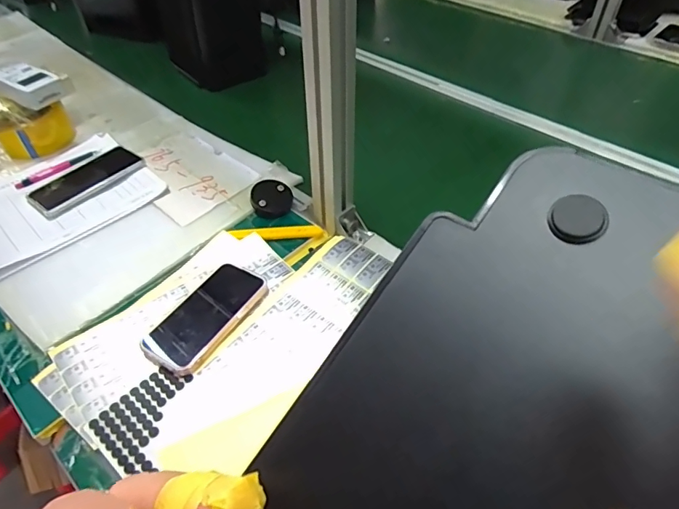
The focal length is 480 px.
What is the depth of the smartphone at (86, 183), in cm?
73.7
